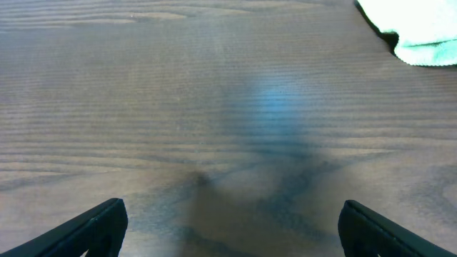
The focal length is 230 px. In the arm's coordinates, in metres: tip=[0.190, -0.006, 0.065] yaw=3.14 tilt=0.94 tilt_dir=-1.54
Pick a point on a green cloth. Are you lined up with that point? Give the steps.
Green cloth: pixel (421, 20)
Going straight down, the gripper lands at: (234, 227)
Error right in the picture ≈ 0.196 m
Error up in the picture ≈ 0.198 m
Picture right, in the arm's axes = (cos(yaw), sin(yaw)) = (cos(3.14), sin(3.14)) = (-1.000, 0.002)
Picture up, in the arm's axes = (-sin(yaw), cos(yaw)) = (-0.002, -1.000)
Move = error right × picture right + error up × picture up = 0.196 × (-1.000, 0.002) + 0.198 × (-0.002, -1.000) = (-0.196, -0.198) m
Goal = tip + move = (0.190, -0.006) + (-0.196, -0.198) = (-0.006, -0.204) m
Length of the move = √((-0.196)² + (-0.198)²) = 0.279 m
Lined up (within 0.02 m)? 0.279 ≥ 0.02, so no
